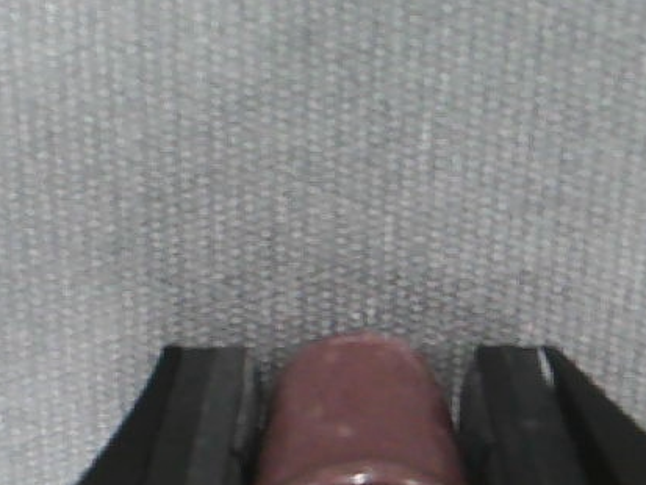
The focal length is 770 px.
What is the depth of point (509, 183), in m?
0.118
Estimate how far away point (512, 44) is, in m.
0.113
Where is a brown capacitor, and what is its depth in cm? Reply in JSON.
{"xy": [357, 445], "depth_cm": 8.8}
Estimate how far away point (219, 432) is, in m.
0.092
